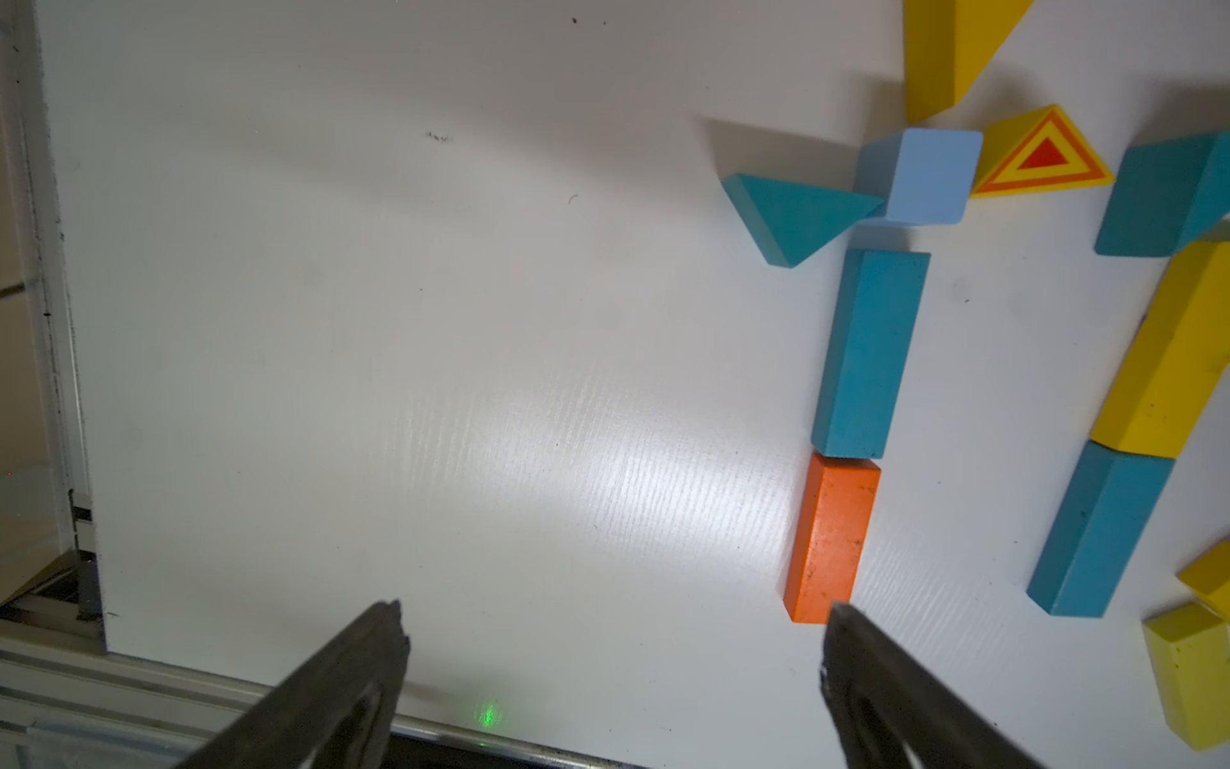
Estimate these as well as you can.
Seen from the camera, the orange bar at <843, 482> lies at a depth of 8.3 inches.
